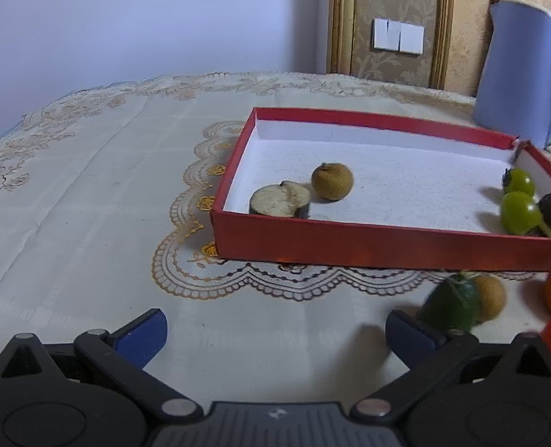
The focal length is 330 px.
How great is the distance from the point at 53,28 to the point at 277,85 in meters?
0.72

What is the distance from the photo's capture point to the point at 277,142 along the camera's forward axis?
0.32 metres

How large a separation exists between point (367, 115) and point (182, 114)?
9.26 inches

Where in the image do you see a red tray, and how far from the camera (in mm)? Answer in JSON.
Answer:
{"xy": [411, 247], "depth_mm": 171}

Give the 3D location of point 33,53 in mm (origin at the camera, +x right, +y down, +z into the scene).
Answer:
(-706, -503, 682)

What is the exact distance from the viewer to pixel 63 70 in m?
0.74

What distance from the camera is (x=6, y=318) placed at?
141mm

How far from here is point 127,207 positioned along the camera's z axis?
23.4cm

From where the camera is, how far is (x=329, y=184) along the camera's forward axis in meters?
0.22

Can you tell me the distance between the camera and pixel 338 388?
0.12m

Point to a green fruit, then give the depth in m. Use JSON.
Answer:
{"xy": [451, 309], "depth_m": 0.130}

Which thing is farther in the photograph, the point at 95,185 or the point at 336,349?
the point at 95,185

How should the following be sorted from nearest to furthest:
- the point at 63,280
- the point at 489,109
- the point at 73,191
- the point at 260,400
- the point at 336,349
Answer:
the point at 260,400 → the point at 336,349 → the point at 63,280 → the point at 73,191 → the point at 489,109

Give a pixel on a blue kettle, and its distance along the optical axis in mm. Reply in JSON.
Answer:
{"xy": [522, 71], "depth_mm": 347}

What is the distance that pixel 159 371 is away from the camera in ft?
0.42

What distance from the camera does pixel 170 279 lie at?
175mm

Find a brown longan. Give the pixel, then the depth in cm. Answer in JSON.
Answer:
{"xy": [332, 181], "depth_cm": 22.2}

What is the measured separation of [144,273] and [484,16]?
1.26 m

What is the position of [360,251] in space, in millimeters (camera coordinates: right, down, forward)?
(46, 15, 176)

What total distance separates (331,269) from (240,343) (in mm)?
69

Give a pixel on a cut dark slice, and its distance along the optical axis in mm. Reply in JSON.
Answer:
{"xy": [280, 203], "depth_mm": 177}

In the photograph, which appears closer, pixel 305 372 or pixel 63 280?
pixel 305 372
